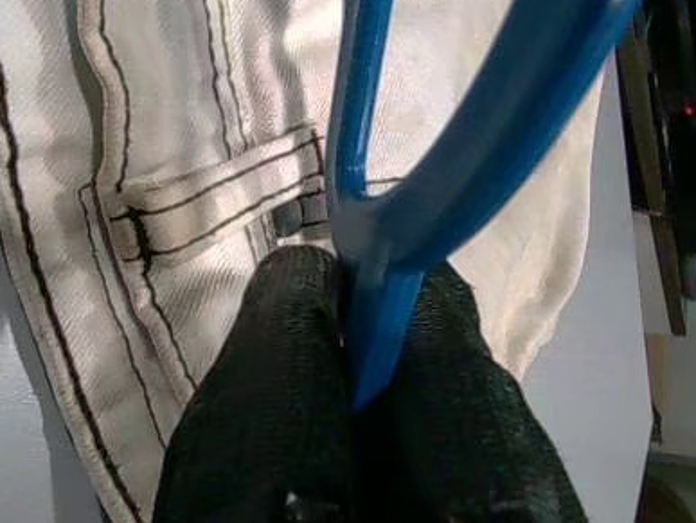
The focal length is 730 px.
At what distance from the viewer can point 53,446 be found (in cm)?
11.4

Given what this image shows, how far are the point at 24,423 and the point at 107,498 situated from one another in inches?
0.79

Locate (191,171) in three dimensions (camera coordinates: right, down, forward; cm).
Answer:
(-2.8, -1.6, 12.9)

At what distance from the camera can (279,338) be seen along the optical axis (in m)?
0.069

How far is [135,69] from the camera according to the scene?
116mm

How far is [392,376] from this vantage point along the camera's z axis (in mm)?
70

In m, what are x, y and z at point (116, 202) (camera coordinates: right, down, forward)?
(-0.038, -0.010, 0.116)

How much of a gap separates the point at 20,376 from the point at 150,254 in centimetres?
2.8

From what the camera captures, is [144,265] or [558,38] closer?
[558,38]

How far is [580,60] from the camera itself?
0.069m

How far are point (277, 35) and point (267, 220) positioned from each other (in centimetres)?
3.9

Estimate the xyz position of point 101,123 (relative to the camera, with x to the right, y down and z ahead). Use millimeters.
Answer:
(-40, -22, 113)

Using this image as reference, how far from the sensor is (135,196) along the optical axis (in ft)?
0.387

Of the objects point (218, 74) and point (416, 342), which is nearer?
point (416, 342)

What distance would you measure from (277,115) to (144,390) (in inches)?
2.46

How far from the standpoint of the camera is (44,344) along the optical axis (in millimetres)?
111

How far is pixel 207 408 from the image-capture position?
6.5 centimetres

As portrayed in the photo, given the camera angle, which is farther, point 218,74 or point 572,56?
point 218,74

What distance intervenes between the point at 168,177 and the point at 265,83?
0.036 m

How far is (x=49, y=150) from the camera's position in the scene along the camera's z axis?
0.107 metres

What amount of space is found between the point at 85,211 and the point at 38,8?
32 mm
